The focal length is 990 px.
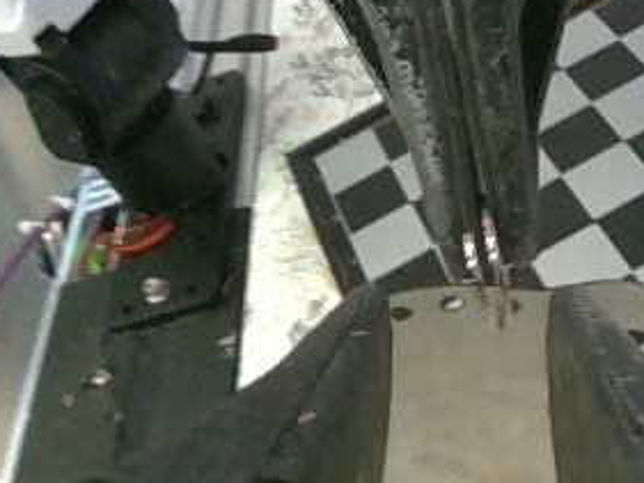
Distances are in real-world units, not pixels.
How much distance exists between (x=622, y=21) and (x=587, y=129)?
0.082 metres

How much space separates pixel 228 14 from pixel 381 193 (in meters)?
0.283

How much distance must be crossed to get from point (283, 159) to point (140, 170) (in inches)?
3.30

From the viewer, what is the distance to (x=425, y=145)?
0.157 meters

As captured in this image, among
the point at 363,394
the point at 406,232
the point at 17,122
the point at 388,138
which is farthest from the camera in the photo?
the point at 17,122

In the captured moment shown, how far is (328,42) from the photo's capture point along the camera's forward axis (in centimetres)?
66.8

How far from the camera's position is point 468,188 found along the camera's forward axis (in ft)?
0.517

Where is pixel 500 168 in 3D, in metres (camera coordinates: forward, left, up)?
(0.155, -0.029, 0.012)

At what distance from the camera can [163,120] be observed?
0.570m

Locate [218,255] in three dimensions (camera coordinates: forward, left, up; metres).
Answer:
(0.566, 0.055, -0.007)

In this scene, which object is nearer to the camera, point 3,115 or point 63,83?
point 63,83

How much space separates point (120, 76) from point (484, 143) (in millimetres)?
400

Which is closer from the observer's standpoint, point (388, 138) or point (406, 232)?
point (406, 232)

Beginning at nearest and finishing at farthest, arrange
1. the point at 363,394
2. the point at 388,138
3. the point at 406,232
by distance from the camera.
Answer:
1. the point at 363,394
2. the point at 406,232
3. the point at 388,138

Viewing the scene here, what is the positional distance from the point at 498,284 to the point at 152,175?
43.8 centimetres

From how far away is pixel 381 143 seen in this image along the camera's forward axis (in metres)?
0.549

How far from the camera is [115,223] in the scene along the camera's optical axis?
63.4 centimetres

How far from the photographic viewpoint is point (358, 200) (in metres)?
0.529

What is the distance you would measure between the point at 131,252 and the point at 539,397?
466mm

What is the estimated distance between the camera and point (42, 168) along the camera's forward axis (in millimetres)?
714

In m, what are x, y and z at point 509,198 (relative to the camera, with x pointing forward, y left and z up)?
(0.157, -0.030, 0.007)

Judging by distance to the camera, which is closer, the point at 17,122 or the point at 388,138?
the point at 388,138

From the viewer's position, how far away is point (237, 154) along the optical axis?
0.625 m
